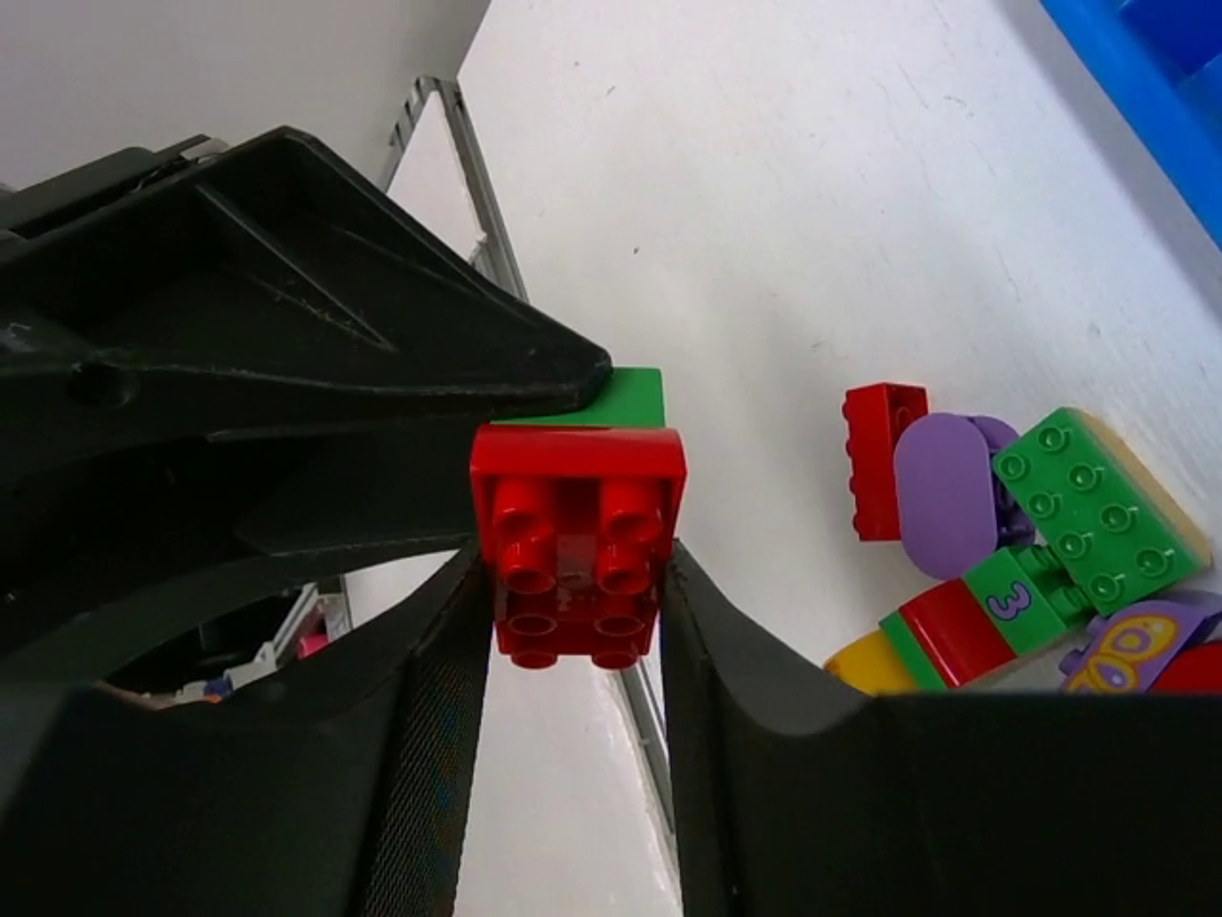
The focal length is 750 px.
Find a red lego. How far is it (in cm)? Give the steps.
Location: (575, 505)
Edges: (482, 547), (671, 547)
Span in pixels = 671 - 482 = 189 px
Physical span: about 3.3 cm
Depth = focal length * physical span / span in pixels = 750 * 3.3 / 189 = 13.1 cm
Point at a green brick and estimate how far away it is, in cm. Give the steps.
Location: (1114, 526)
Edges: (1035, 427), (1161, 588)
Span in pixels = sqrt((1161 - 1035)^2 + (588 - 427)^2) = 204 px
Physical span: about 6.2 cm
Depth = focal length * physical span / span in pixels = 750 * 6.2 / 204 = 22.8 cm
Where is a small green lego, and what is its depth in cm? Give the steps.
Location: (1024, 591)
Edges: (997, 551), (1058, 636)
Span in pixels = sqrt((1058 - 997)^2 + (636 - 551)^2) = 105 px
Physical span: about 3.2 cm
Depth = focal length * physical span / span in pixels = 750 * 3.2 / 105 = 22.9 cm
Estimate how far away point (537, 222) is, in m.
0.567
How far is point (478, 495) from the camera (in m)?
0.126
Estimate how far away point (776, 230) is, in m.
0.382
